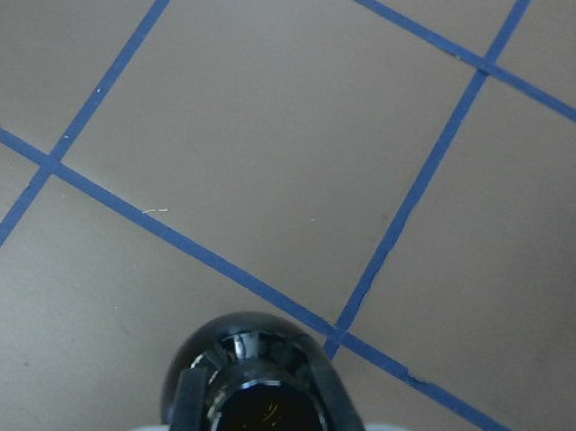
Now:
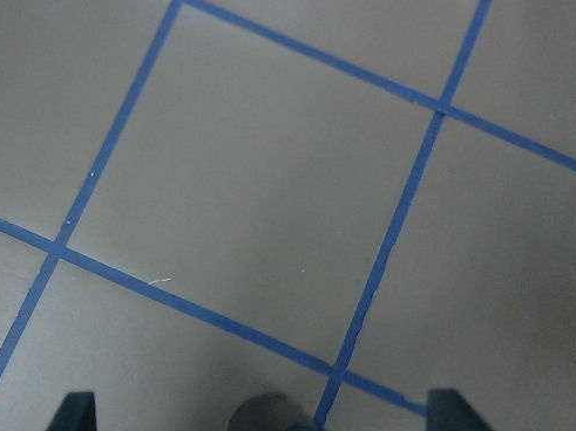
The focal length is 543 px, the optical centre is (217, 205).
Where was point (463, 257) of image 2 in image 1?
[491, 228]
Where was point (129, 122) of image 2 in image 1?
[145, 41]
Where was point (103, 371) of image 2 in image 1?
[82, 299]
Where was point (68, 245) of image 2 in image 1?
[63, 161]
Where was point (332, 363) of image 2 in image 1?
[332, 323]
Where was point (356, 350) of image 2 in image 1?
[360, 313]
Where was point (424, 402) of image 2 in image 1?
[428, 379]
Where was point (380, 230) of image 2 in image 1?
[402, 187]
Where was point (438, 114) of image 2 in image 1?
[480, 72]
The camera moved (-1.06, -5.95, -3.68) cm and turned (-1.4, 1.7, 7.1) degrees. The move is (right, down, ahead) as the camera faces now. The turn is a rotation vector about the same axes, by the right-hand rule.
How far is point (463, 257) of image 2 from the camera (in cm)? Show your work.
In image 1: (491, 228)
Lens distortion: small
Without the rotation = (491, 228) rotated by (1.4, -1.7, -7.1) degrees = (471, 182)
Shift in y = 182 − 257 = -75 px
Pixels from centre = 182 − 205 = -23 px
Depth = (focal length × move down − pixels from centre × move ahead) / shift = (543 × (-5.95) − (-23) × (-3.68)) / (-75) = (-3230.85 − 84.64) / (-75) = -3315.49 / (-75) = 44.2 cm
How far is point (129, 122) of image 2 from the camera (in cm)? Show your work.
In image 1: (145, 41)
Lens distortion: small
Without the rotation = (145, 41) rotated by (1.4, -1.7, -7.1) degrees = (107, 37)
Shift in y = 37 − 122 = -85 px
Pixels from centre = 37 − 205 = -168 px
Depth = (focal length × move down − pixels from centre × move ahead) / shift = (543 × (-5.95) − (-168) × (-3.68)) / (-85) = (-3230.85 − 618.24) / (-85) = -3849.09 / (-85) = 45.3 cm
